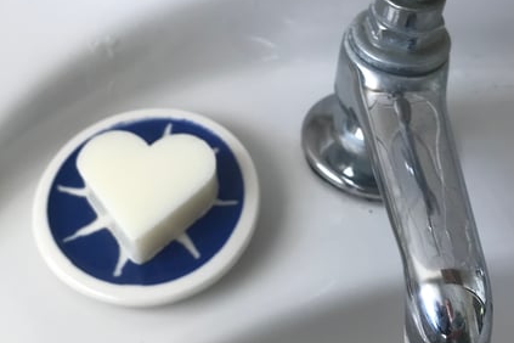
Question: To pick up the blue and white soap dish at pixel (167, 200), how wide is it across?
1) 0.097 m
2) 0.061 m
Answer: 1) 0.097 m

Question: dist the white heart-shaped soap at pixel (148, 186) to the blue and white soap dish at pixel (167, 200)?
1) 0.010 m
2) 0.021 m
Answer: 1) 0.010 m

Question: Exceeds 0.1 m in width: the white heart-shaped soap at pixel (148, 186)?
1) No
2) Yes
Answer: 1) No

